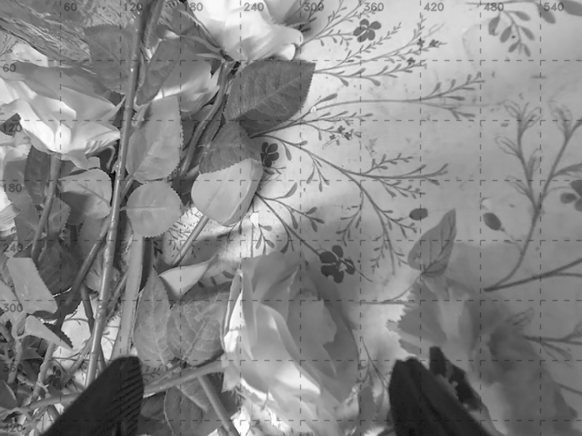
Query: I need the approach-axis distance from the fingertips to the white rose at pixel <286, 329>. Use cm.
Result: 4.4 cm.
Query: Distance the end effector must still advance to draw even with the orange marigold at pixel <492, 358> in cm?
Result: 1.8 cm.
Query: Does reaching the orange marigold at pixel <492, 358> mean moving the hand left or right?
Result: Right.
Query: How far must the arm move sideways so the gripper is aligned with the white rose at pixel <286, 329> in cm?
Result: Right: 0.6 cm.
